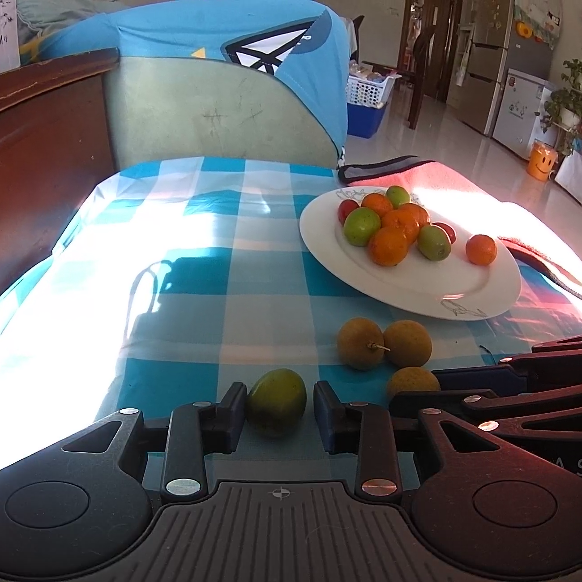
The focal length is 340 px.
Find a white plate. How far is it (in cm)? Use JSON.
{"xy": [456, 289], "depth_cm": 23.9}
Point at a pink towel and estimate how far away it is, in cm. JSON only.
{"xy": [526, 237], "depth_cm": 29.1}
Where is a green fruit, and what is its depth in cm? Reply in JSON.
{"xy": [275, 407], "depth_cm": 14.0}
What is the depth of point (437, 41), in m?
3.164
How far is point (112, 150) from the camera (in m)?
0.386
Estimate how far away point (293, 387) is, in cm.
14.5
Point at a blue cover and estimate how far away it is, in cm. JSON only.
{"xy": [297, 41], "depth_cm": 30.3}
